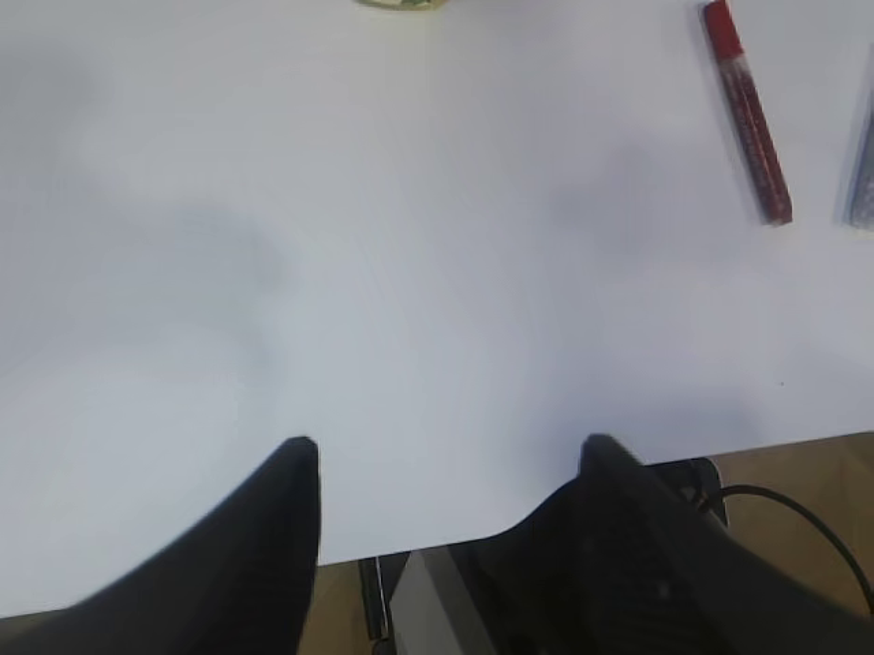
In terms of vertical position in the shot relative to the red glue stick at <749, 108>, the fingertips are further down.
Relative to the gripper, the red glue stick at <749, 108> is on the right.
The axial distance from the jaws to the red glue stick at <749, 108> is 295 mm.
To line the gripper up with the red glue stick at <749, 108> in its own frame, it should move 170 mm right and 40 mm up.
